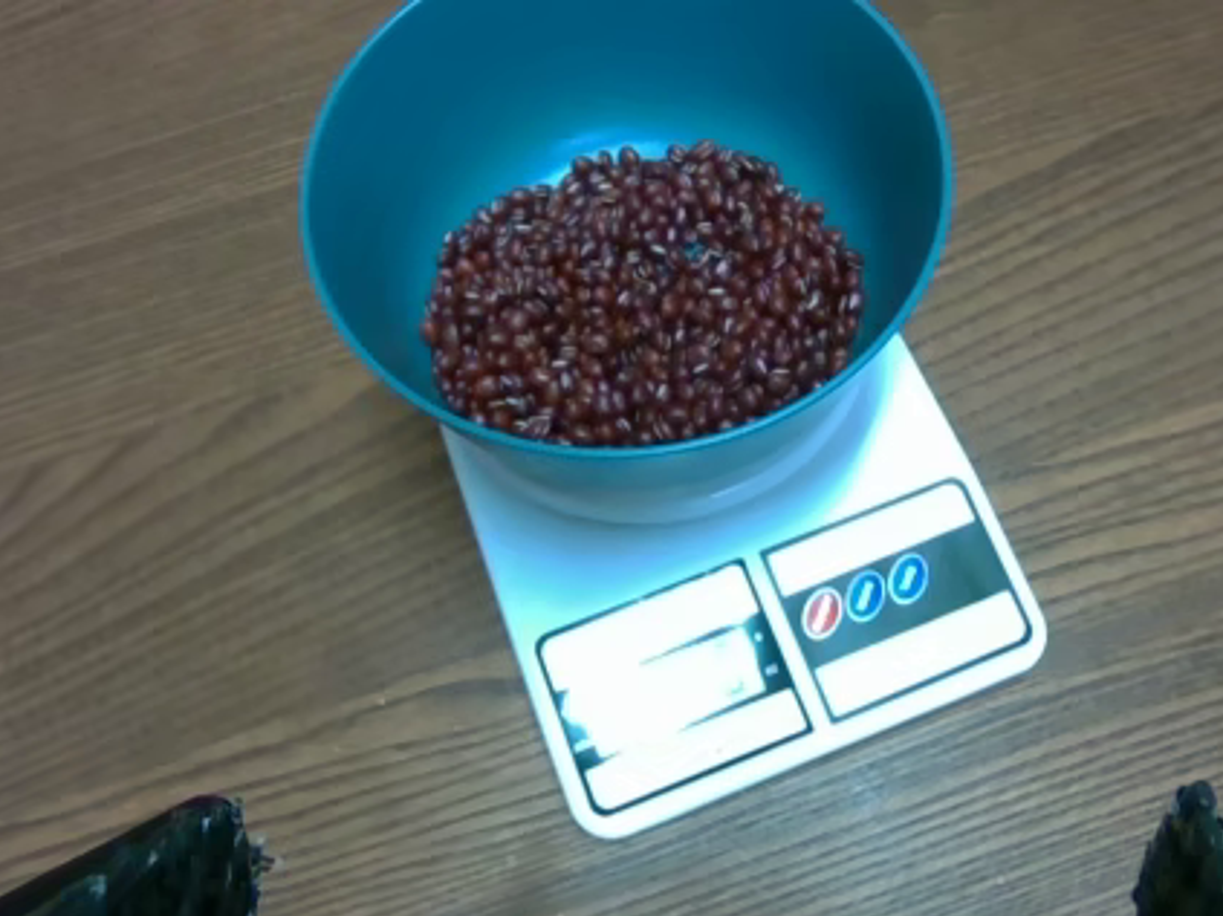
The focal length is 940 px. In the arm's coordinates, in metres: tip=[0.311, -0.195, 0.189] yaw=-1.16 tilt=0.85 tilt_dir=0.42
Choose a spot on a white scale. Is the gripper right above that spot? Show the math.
White scale: at (744, 634)
Spot straight below the gripper: (715, 889)
Gap right in the picture ≈ 0.009 m
Gap up in the picture ≈ 0.071 m
Picture right, in the arm's axes = (cos(yaw), sin(yaw)) = (cos(-1.16), sin(-1.16)) = (0.399, -0.917)
Picture up, in the arm's axes = (-sin(yaw), cos(yaw)) = (0.917, 0.399)
Move = gap right × picture right + gap up × picture up = 0.009 × (0.399, -0.917) + 0.071 × (0.917, 0.399) = (0.069, 0.020) m
Target = tip + move = (0.311, -0.195) + (0.069, 0.020) = (0.380, -0.175) m
Length of the move = √(0.069² + 0.020²) = 0.072 m
Lined up (within 0.02 m)? 0.072 ≥ 0.02, so no
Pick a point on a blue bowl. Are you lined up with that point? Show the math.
Blue bowl: at (492, 88)
Spot straight below the gripper: (715, 889)
Gap right in the picture ≈ -0.070 m
Gap up in the picture ≈ 0.230 m
Picture right, in the arm's axes = (cos(yaw), sin(yaw)) = (cos(-1.16), sin(-1.16)) = (0.399, -0.917)
Picture up, in the arm's axes = (-sin(yaw), cos(yaw)) = (0.917, 0.399)
Move = gap right × picture right + gap up × picture up = -0.070 × (0.399, -0.917) + 0.230 × (0.917, 0.399) = (0.183, 0.156) m
Target = tip + move = (0.311, -0.195) + (0.183, 0.156) = (0.494, -0.039) m
Length of the move = √(0.183² + 0.156²) = 0.240 m
Lined up (within 0.02 m)? 0.240 ≥ 0.02, so no
